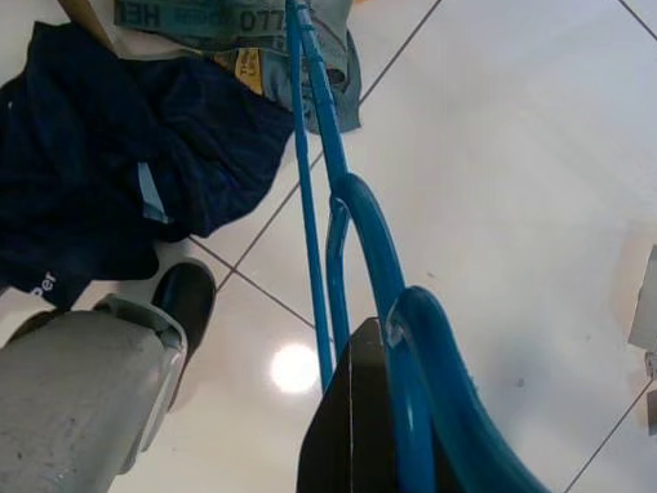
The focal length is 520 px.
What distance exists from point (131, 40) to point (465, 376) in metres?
0.631

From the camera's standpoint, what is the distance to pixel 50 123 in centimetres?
51.0

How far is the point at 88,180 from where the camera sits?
0.531 m

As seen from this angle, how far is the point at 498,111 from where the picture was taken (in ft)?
2.181

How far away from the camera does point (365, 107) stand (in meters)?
0.641

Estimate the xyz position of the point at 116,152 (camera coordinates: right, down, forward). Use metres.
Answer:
(-0.217, -0.096, 0.542)

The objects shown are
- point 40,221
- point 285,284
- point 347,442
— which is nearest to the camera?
point 347,442

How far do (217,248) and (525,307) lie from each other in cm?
41.8

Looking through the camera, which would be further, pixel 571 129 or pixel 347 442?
pixel 571 129

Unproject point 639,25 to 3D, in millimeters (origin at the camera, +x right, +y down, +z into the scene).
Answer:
(407, -289, 678)

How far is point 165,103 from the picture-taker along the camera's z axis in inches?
22.38

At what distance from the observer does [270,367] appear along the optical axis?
0.666 meters

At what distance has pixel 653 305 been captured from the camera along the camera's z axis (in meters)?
0.702

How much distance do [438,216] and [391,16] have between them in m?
0.248

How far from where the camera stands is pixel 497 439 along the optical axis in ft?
0.197

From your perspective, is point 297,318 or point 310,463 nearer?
point 310,463

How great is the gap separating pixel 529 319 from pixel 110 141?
1.856ft

